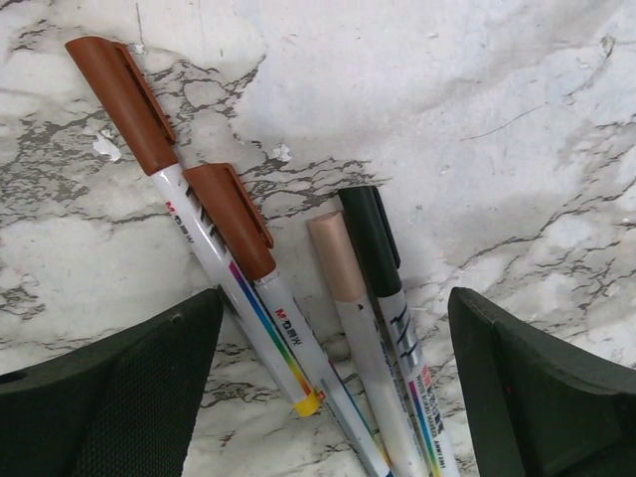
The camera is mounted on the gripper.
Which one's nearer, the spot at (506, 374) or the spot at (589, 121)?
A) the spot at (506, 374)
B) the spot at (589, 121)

A) the spot at (506, 374)

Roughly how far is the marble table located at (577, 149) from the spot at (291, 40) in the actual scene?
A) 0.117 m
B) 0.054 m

A) 0.117 m

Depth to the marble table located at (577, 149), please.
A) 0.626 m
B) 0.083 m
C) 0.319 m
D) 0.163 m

D) 0.163 m

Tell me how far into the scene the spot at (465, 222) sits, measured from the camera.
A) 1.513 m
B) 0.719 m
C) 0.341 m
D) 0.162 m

D) 0.162 m

